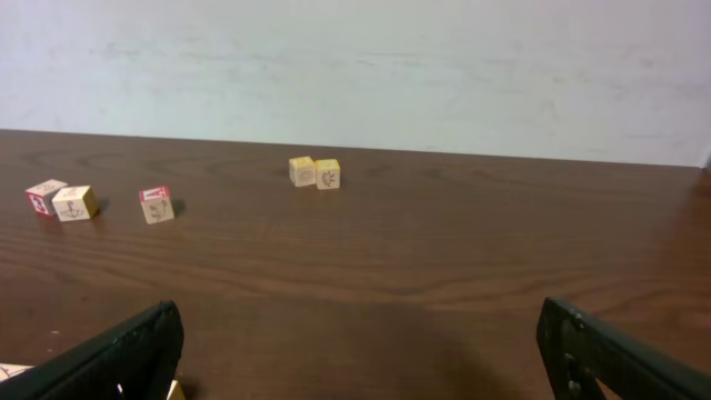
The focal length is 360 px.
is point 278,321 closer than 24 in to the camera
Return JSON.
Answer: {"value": true}
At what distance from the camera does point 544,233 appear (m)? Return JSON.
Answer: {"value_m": 0.404}
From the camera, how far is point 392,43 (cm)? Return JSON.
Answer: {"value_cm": 50.7}
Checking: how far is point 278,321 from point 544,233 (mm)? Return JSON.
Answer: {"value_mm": 304}
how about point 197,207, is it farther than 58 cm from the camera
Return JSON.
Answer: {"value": false}
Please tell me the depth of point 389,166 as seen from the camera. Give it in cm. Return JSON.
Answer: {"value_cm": 54.0}
